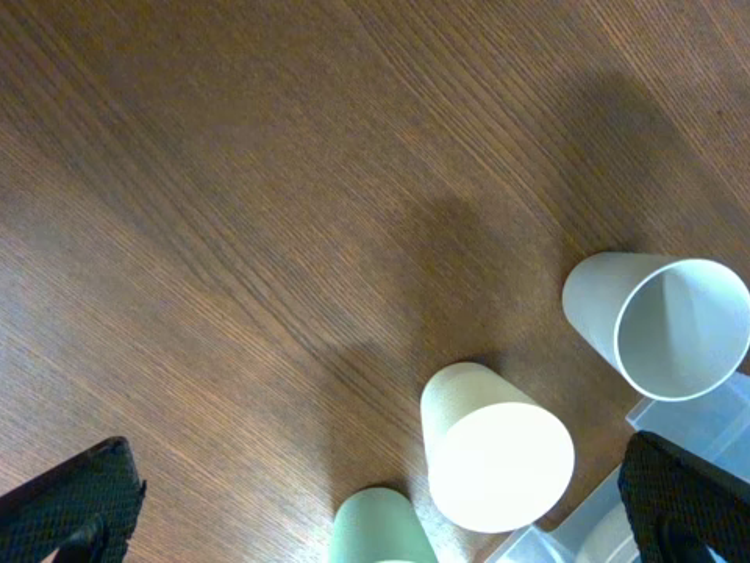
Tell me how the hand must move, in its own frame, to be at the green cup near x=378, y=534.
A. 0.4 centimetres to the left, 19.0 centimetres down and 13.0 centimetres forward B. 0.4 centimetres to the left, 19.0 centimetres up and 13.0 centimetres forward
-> A
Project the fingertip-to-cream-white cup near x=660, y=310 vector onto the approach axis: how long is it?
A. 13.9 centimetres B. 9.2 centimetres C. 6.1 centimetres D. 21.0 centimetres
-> D
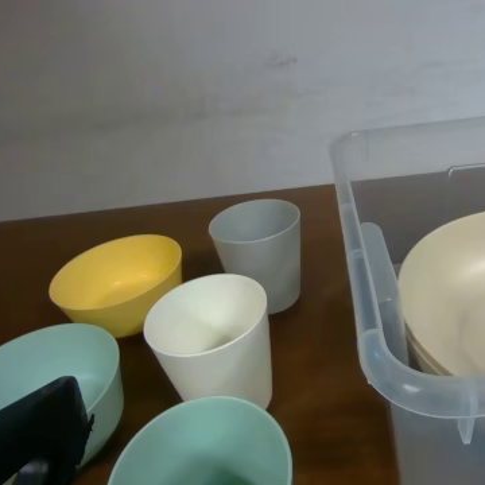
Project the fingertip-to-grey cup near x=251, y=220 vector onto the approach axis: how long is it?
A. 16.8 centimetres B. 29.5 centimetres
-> B
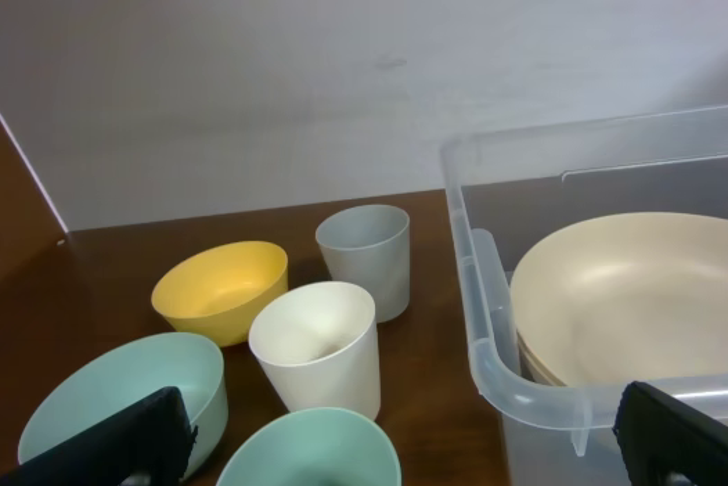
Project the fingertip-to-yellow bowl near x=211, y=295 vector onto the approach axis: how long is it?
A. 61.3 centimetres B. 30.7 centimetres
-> B
